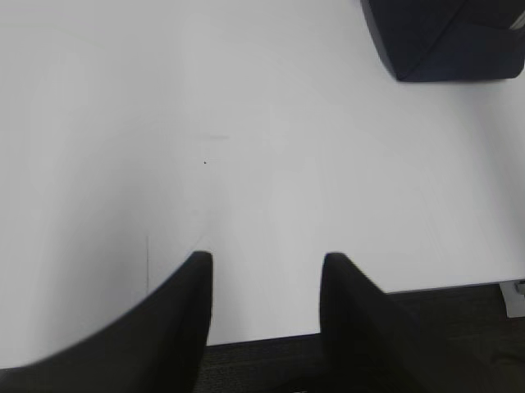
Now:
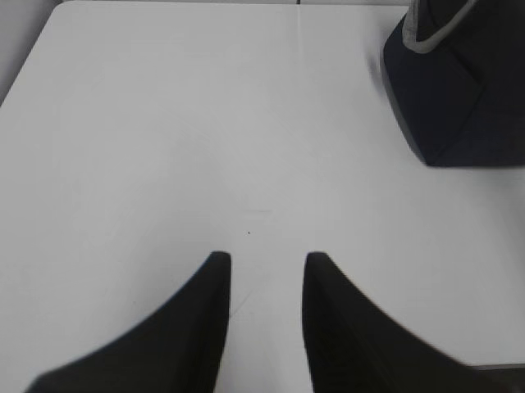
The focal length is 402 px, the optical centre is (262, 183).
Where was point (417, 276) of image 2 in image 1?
[381, 205]
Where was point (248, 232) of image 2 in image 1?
[206, 164]
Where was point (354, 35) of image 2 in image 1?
out of view
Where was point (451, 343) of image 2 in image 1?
[411, 271]
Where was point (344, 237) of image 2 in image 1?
[309, 166]
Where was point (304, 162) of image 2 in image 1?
[267, 79]
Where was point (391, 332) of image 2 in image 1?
on the gripper
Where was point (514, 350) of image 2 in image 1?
[471, 275]
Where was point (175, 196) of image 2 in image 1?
[120, 122]
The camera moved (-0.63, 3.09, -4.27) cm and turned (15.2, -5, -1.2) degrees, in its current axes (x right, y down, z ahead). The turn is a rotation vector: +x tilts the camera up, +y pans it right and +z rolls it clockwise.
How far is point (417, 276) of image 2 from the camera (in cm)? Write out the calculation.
Match in image 1: (381, 205)
Lens distortion: small
With the camera's turn undone = (381, 205) rotated by (-15.2, 5, 1.2) degrees = (426, 322)
Disparity in y = 322 - 276 = 46 px
Pixels from centre = 322 - 183 = 139 px
Depth = (focal length × move down - pixels from centre × move ahead) / disparity = (402 × 3.09 - 139 × (-4.27)) / 46 = (1242.18 - (-593.53)) / 46 = 1835.71 / 46 = 39.9 cm
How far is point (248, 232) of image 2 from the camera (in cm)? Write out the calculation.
Match in image 1: (206, 164)
Lens distortion: small
With the camera's turn undone = (206, 164) rotated by (-15.2, 5, 1.2) degrees = (240, 271)
Disparity in y = 271 - 232 = 39 px
Pixels from centre = 271 - 183 = 88 px
Depth = (focal length × move down - pixels from centre × move ahead) / disparity = (402 × 3.09 - 88 × (-4.27)) / 39 = (1242.18 - (-375.76)) / 39 = 1617.94 / 39 = 41.5 cm
